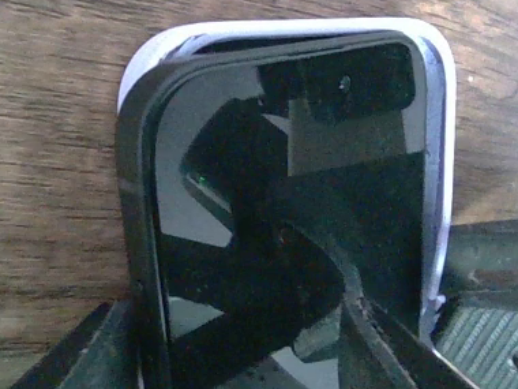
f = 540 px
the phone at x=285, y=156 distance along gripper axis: 0.017 m
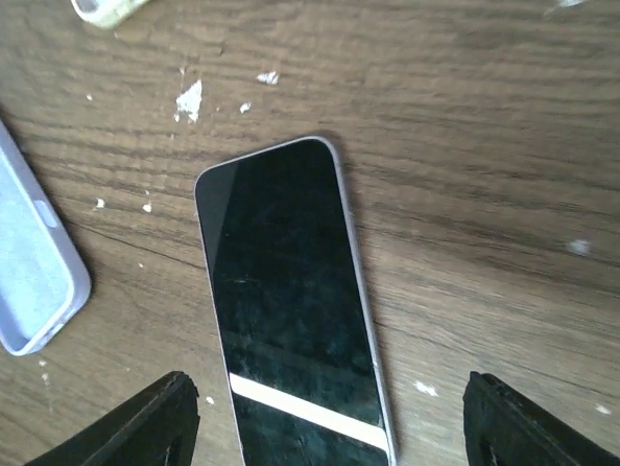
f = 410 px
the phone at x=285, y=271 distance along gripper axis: 0.083 m
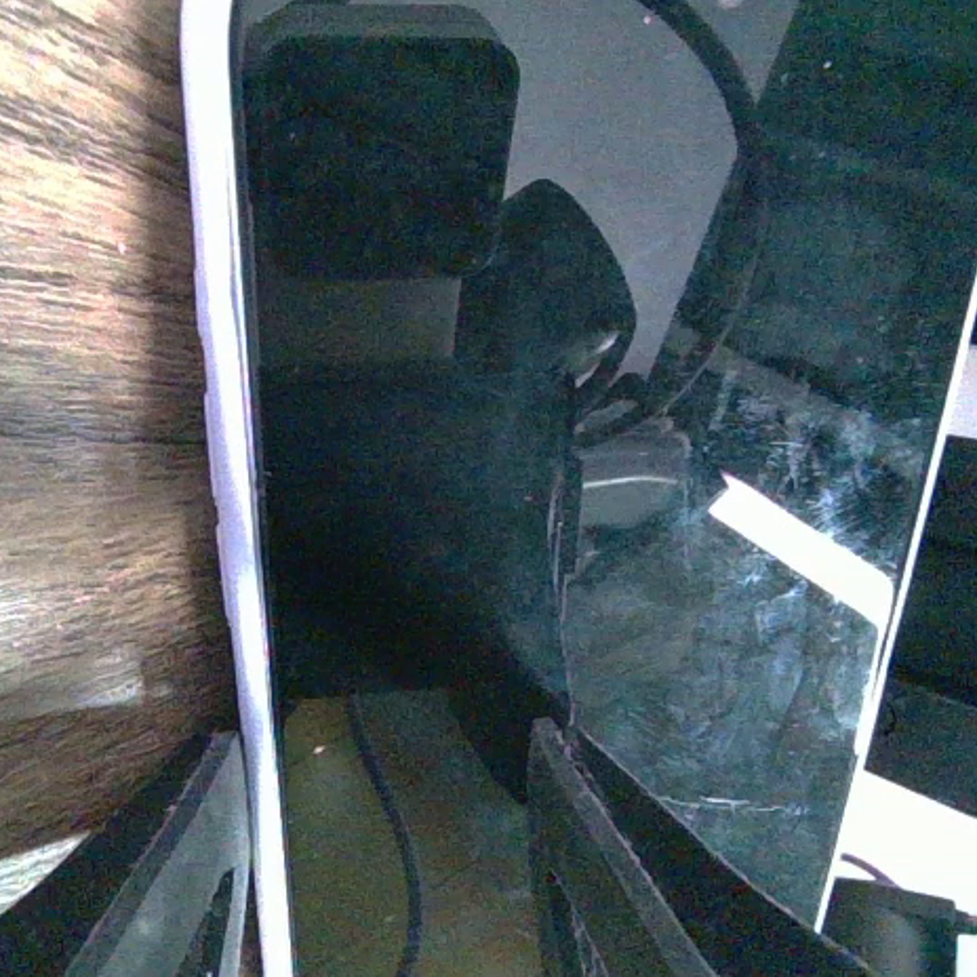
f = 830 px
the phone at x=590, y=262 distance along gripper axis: 0.021 m
